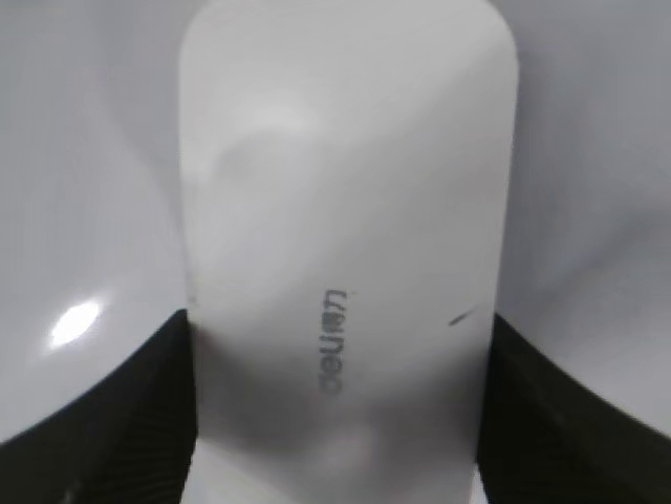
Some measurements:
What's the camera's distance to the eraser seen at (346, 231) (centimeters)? 9.2 centimeters
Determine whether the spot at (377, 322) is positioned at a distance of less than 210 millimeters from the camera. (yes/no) Yes
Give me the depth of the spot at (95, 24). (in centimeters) 11.7 centimeters
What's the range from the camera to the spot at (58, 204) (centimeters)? 13.0 centimeters
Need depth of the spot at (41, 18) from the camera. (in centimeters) 11.6 centimeters
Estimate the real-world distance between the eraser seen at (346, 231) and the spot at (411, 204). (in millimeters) 12 millimeters
